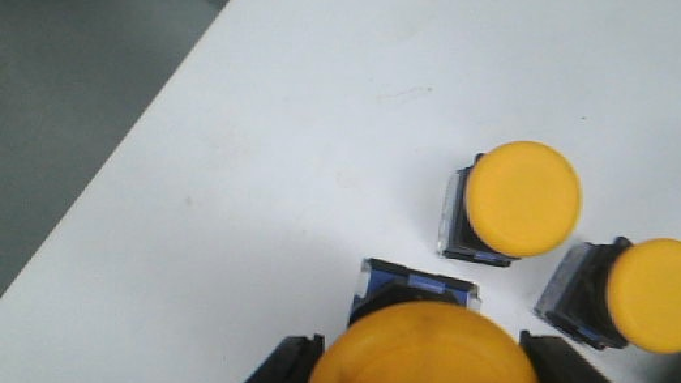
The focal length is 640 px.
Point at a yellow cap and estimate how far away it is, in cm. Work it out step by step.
Position in the image: (523, 186)
Opposite edges: (523, 141), (523, 255)
Span in the image = 255 − 141 = 114 px
Physical span ≈ 3.6 cm
Distance from the camera = focal length × physical span ÷ span in the image = 640 × 3.6 ÷ 114 = 20.2 cm
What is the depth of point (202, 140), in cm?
25.8
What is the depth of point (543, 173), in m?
0.201
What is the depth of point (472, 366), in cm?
10.0
